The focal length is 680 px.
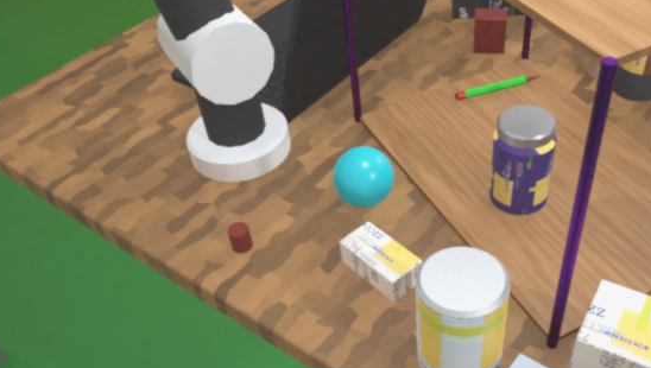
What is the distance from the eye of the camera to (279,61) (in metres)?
0.987

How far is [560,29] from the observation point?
0.438 m

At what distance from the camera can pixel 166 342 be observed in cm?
179.1

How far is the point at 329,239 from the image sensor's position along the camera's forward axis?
0.727 m

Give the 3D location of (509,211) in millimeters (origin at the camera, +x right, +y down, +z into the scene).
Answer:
(194, 29, 706)

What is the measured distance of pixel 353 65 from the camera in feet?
2.700

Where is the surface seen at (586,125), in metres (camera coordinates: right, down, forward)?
(0.318, -0.072, 0.813)

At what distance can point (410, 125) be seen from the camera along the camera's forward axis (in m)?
0.851

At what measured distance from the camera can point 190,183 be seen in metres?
0.823

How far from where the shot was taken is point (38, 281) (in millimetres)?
2010

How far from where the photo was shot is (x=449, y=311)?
1.651 ft

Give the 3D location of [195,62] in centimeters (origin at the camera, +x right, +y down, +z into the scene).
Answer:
(-12.9, -12.1, 70.3)
